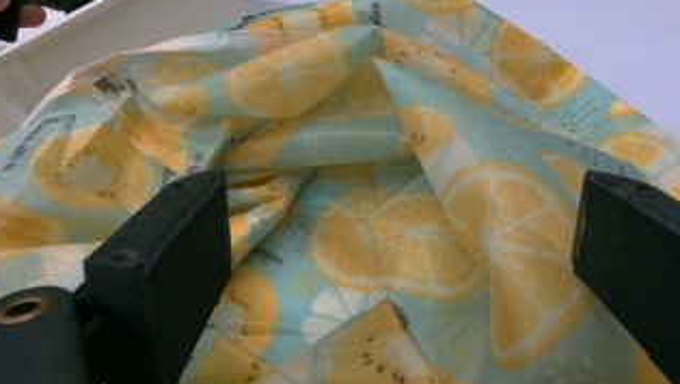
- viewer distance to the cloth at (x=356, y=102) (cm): 18.7
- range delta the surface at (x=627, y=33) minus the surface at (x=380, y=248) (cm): 14.3
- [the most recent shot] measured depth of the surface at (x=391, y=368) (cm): 10.8
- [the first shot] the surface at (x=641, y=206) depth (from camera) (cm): 7.1
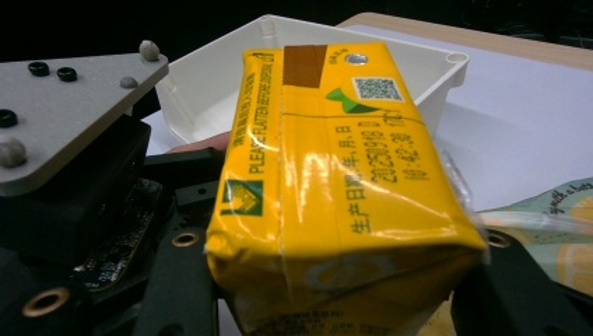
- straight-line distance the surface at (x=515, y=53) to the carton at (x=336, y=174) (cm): 46.8
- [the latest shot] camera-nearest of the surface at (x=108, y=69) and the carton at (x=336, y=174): carton at (x=336, y=174)
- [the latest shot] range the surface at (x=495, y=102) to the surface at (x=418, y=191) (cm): 34.0
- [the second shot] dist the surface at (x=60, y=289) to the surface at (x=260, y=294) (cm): 3.8
